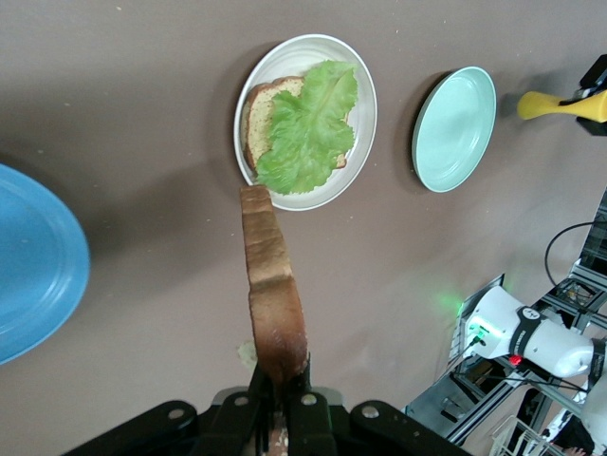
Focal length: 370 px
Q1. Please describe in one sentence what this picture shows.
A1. A black gripper holds a slice of bread near a white plate bearing another slice topped with lettuce, with other plates and part of a white robot arm also visible.

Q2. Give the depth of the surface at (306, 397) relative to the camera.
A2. About 11.8 cm.

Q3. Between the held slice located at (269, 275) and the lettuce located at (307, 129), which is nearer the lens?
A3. The held slice.

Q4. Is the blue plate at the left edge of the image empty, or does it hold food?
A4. The visible part of the blue plate is empty.

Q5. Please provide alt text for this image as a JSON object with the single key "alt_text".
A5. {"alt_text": "View from a robotic gripper holding a slice of bread beside a plate of bread and lettuce on a grey-brown table, with other plates nearby."}

